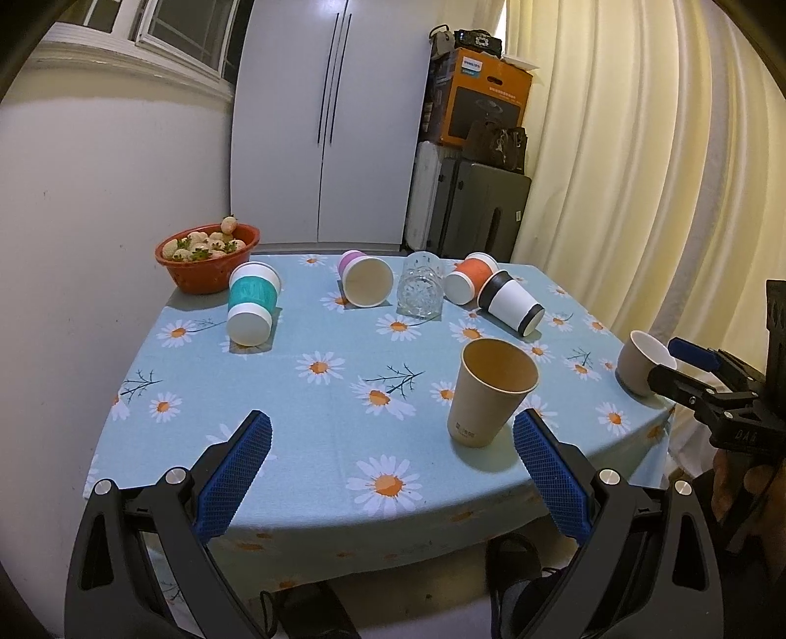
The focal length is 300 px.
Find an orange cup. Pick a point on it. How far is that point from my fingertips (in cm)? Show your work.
Where the fingertips would meet: at (393, 407), depth ~ 13.1 cm
Orange cup: at (462, 285), depth ~ 47.2 cm
Ahead = object depth - fingertip depth = 47.2 - 13.1 = 34.1 cm
Right of the fingertips ~ 10.9 cm
Down from the fingertips ~ -10.4 cm
Straight-line distance = sqrt(ahead**2 + right**2 + down**2) = sqrt(34.1**2 + 10.9**2 + (-10.4)**2) = 37.3 cm
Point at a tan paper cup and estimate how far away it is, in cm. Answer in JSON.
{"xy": [497, 373], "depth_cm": 27.5}
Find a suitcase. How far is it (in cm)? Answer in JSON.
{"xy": [479, 203], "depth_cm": 122.5}
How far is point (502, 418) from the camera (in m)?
0.24
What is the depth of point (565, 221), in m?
1.08
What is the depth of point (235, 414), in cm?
25.8
